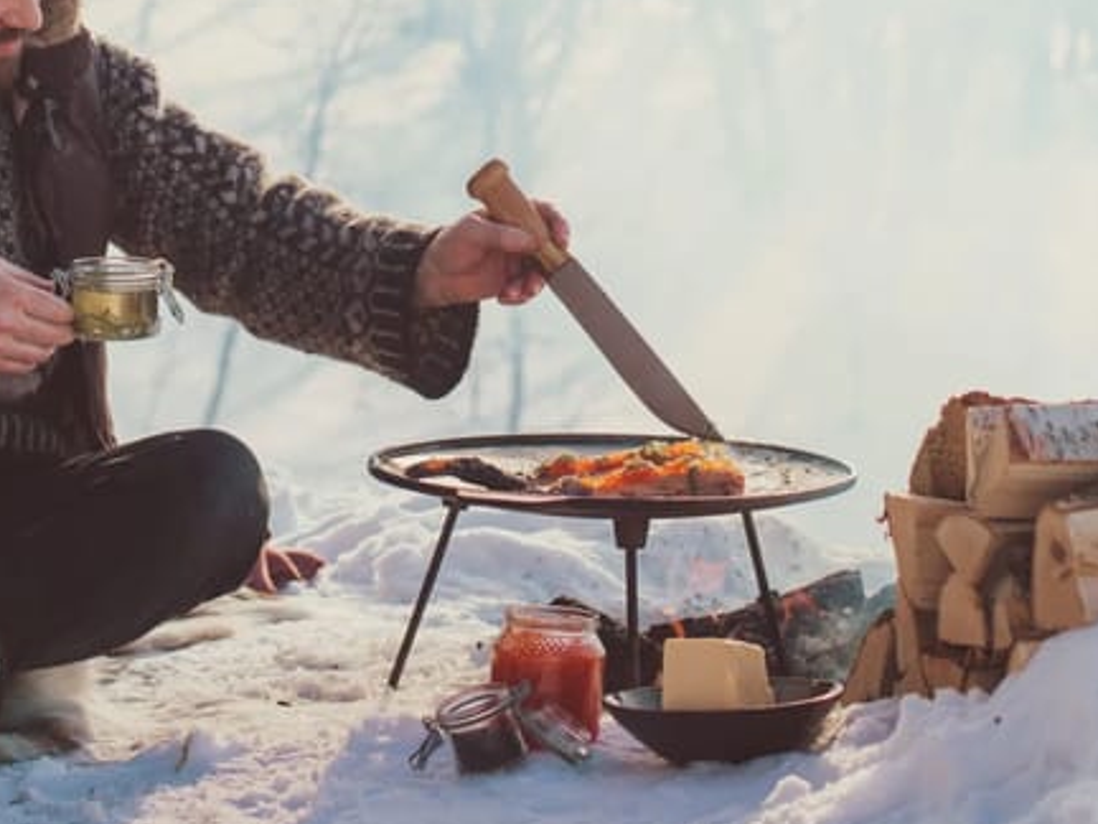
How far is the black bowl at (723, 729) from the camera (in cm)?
302.3
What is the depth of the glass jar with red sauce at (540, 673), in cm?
326.2
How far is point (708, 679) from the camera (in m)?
3.092
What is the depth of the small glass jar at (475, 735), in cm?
309.8
